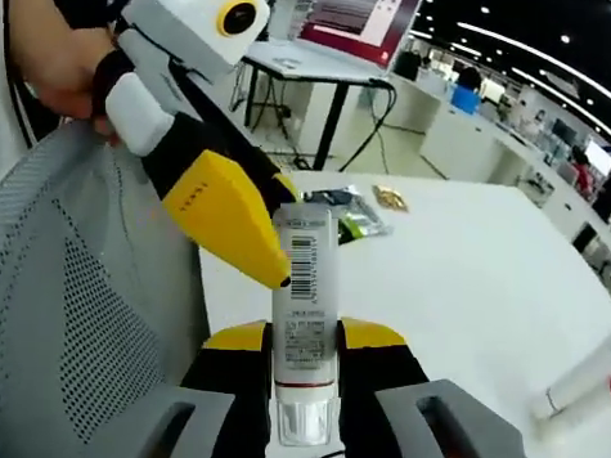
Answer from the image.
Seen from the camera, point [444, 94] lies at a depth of two hundred sixty-six centimetres.
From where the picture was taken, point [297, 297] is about eleven centimetres away.
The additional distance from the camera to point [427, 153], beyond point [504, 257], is two hundred thirty-three centimetres.
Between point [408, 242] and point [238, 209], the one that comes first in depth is point [238, 209].
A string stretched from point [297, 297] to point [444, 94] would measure three hundred forty-five centimetres.
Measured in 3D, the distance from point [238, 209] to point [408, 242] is thirty-seven centimetres.
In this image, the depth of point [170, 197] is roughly eight centimetres.
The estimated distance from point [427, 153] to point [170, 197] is three hundred seventeen centimetres.
